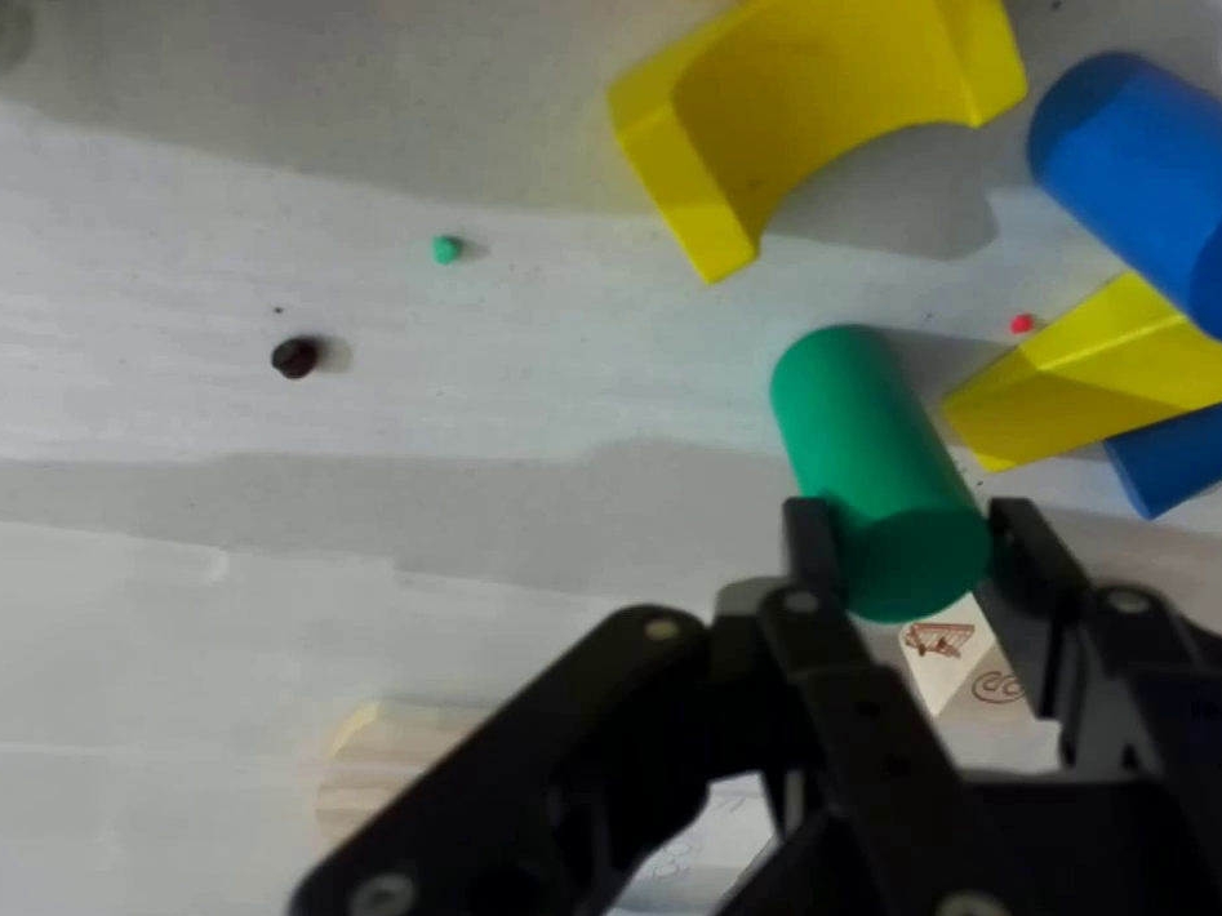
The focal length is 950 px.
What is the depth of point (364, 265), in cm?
17.5
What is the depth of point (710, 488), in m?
0.221
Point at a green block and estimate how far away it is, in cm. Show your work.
Position in the image: (863, 426)
Endpoints: (816, 497), (941, 442)
Size in pixels = √((941 - 816)² + (497 - 442)²) = 137 px
Actual size ≈ 2.5 cm
Distance from the camera = focal length · actual size / size in pixels = 950 · 2.5 / 137 = 17.3 cm
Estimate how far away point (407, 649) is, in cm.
23.4
